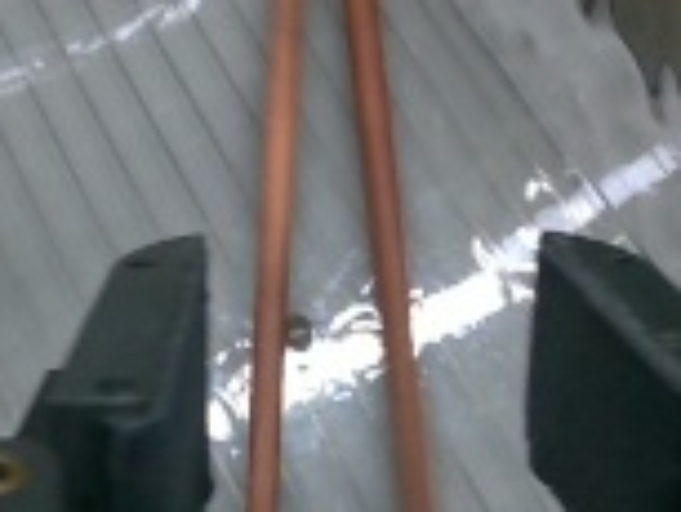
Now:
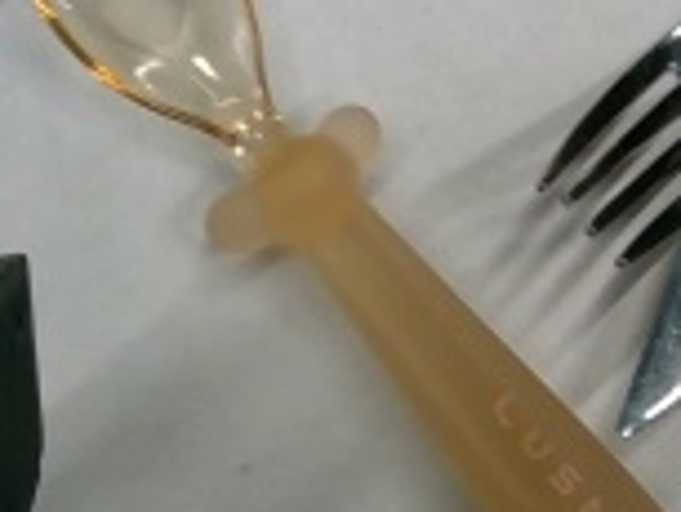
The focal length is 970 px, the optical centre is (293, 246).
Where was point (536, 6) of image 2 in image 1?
out of view
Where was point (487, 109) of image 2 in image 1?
out of view
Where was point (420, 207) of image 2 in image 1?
out of view
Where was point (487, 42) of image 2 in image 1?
out of view
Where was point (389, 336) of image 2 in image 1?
out of view
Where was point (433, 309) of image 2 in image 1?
out of view
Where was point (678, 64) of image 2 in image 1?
out of view
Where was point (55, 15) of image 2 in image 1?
out of view
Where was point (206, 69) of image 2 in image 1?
out of view
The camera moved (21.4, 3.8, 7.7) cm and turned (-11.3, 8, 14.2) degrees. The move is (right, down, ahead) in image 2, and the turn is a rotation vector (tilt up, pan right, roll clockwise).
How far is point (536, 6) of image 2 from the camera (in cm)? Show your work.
Match in image 1: out of view, so can't triangulate
Depth ≈ 15.0 cm
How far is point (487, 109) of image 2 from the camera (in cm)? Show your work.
Match in image 1: out of view, so can't triangulate
Depth ≈ 14.5 cm
